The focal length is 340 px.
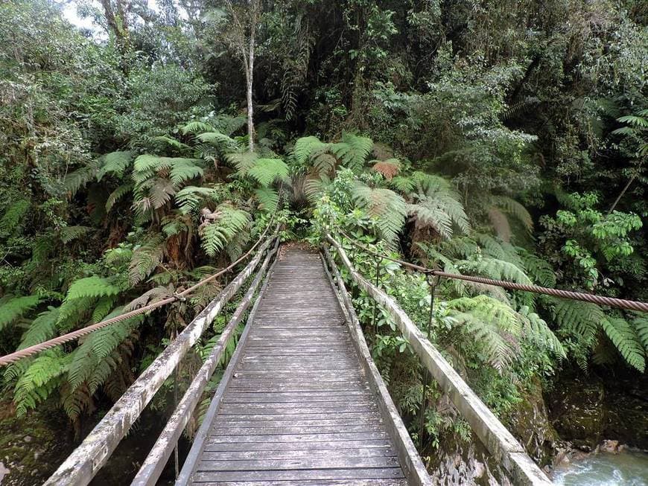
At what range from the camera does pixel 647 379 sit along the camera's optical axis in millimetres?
6703

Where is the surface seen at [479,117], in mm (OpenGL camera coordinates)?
(2922, 2355, -6383)

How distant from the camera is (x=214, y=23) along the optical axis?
952 cm

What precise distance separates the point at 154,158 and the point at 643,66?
917 cm

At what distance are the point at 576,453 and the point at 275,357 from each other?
5888 mm

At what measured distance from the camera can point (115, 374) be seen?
4.99m

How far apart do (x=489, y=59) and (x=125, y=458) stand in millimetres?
10197

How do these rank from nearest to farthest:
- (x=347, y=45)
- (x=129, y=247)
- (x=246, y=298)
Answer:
(x=246, y=298)
(x=129, y=247)
(x=347, y=45)

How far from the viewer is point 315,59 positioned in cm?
1031

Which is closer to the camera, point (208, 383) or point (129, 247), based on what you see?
point (208, 383)

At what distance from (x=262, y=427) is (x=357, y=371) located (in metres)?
1.02

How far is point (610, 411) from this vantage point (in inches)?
252

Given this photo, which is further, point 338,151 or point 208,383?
point 338,151

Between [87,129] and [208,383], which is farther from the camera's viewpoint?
[87,129]

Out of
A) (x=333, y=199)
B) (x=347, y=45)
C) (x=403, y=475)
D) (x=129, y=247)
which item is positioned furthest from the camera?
(x=347, y=45)

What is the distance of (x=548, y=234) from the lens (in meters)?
7.59

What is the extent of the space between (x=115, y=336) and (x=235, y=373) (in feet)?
8.60

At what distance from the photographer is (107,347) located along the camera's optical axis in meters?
4.46

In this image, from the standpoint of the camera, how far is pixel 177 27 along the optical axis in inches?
416

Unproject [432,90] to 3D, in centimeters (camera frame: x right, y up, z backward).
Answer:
(232, 326, -725)

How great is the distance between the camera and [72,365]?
4.41 meters

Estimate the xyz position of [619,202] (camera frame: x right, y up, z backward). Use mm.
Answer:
(6785, 924, -7793)

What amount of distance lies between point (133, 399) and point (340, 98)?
384 inches
